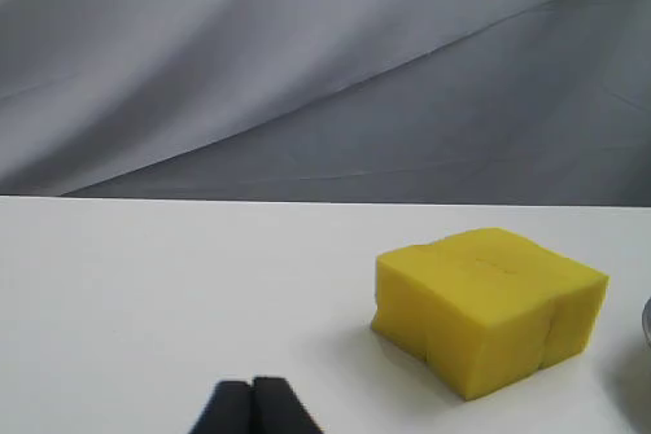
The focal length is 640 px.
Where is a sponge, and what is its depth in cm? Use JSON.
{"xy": [486, 307], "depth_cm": 39.3}
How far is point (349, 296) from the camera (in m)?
0.52
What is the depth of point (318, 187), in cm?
125.5
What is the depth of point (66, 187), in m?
1.16
